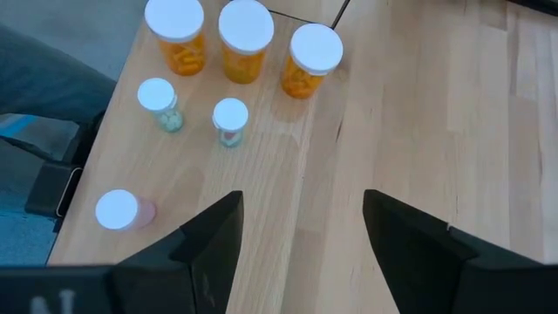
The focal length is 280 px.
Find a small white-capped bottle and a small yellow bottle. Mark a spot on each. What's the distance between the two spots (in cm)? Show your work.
Small white-capped bottle: pixel (158, 98), depth ~ 21.1 cm
Small yellow bottle: pixel (247, 26), depth ~ 22.9 cm
Offset in the image plane ~ 9.0 cm
Depth offset = 22.9 - 21.1 = 1.8 cm
Straight-line distance = sqrt(offset in the image plane**2 + depth offset**2) = sqrt(9.0**2 + 1.8**2) = 9.2 cm
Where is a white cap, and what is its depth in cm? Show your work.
Location: (173, 16)
Edge pixels: (146, 21), (203, 21)
Apparent span = 203 - 146 = 57 px
Real span ~ 4.3 cm
Distance = focal length * real span / apparent span = 280 * 4.3 / 57 = 21.1 cm
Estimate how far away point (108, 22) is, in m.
1.168
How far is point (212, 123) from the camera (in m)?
0.277
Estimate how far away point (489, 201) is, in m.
0.357
